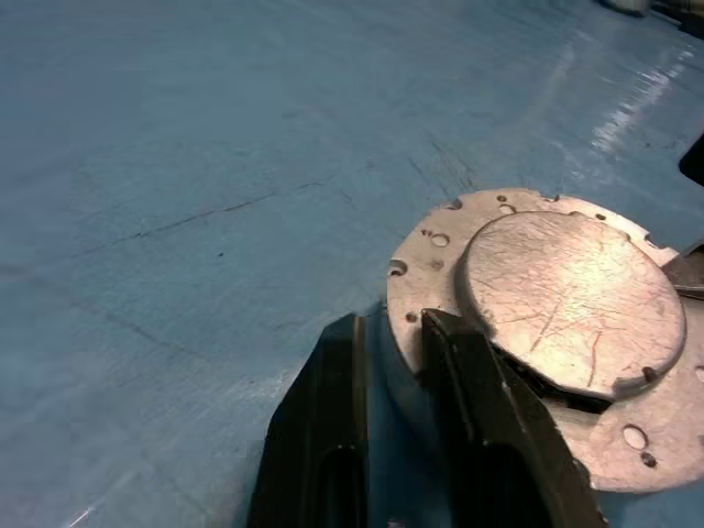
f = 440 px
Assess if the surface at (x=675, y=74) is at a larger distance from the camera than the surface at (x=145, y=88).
yes
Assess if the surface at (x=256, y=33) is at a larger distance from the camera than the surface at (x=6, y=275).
yes
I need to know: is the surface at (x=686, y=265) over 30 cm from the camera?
no
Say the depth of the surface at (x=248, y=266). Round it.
15 cm
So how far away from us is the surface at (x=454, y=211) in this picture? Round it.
13 cm
